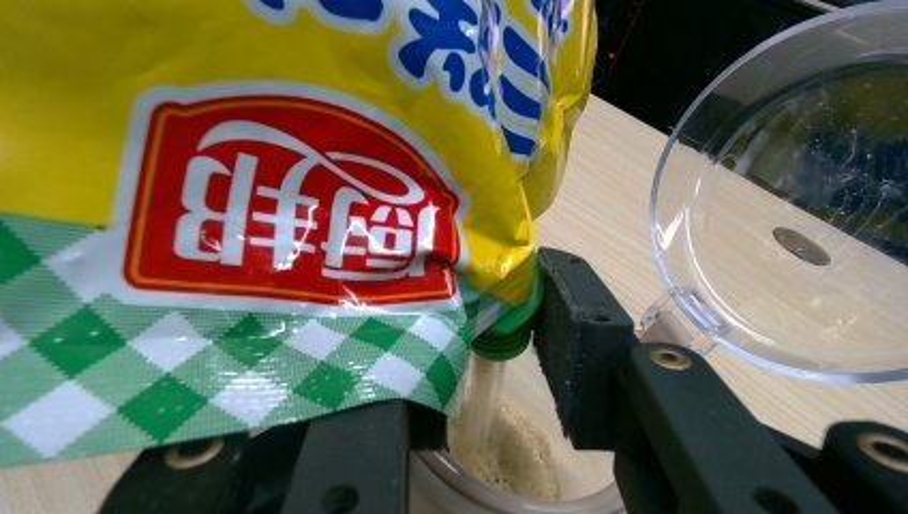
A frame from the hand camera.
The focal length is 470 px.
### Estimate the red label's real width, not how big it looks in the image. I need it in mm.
28

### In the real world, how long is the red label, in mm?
45

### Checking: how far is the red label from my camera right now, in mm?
67

